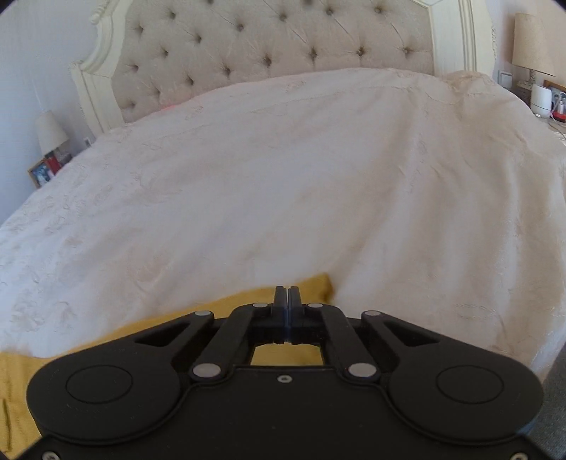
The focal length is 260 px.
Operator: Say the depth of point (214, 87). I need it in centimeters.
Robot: 85.6 centimeters.
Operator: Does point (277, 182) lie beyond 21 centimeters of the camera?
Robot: Yes.
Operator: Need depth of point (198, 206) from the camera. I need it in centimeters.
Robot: 33.0 centimeters.
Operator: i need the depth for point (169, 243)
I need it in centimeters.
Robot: 29.9 centimeters.
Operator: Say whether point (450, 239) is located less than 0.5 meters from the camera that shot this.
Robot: Yes.
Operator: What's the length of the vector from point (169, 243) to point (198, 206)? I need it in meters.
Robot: 0.062 meters.
